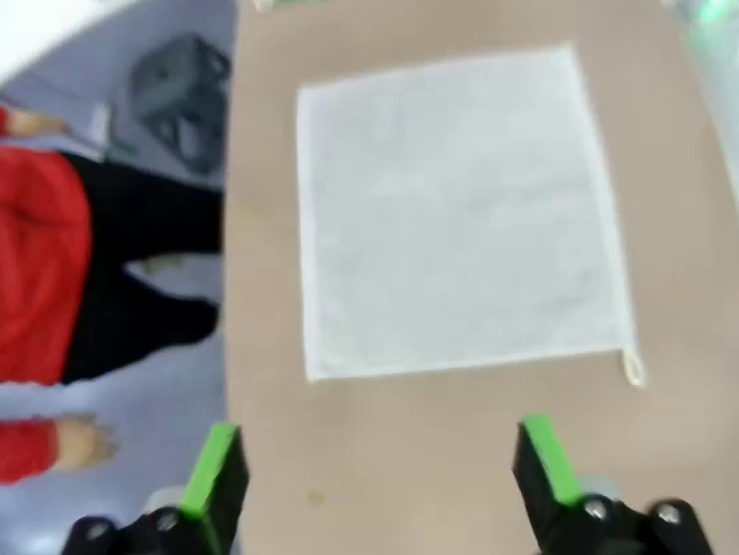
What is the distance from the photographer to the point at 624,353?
43.1 cm

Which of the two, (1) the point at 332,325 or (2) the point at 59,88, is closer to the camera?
(1) the point at 332,325

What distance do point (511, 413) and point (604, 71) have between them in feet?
1.32

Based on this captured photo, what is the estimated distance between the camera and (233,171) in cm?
59.0

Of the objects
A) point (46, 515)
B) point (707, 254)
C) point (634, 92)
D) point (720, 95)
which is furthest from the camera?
point (46, 515)

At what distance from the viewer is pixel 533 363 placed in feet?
1.49

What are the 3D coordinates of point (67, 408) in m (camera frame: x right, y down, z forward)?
(-1.270, 0.533, 1.704)

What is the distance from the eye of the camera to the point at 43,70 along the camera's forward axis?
2.21 metres

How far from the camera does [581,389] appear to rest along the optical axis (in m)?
0.44

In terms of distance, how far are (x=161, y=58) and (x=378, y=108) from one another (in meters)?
1.15

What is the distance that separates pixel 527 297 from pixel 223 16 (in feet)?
6.58

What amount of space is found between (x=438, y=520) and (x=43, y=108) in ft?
9.05

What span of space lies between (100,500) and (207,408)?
711 millimetres

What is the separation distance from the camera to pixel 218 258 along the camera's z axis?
161.3 cm

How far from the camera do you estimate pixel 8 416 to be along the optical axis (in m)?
1.80

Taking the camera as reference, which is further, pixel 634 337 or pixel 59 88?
pixel 59 88

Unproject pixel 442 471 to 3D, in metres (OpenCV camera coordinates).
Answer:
(0.074, 0.195, 0.458)

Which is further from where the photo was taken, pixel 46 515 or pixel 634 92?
pixel 46 515

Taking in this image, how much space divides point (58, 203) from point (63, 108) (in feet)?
6.43

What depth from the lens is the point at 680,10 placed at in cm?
61.1

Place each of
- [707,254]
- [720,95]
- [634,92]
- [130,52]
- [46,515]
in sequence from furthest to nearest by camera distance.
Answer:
[130,52] → [46,515] → [720,95] → [634,92] → [707,254]

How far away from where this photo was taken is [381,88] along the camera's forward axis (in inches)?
21.88

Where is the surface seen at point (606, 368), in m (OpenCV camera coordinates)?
(0.233, 0.088, 0.434)
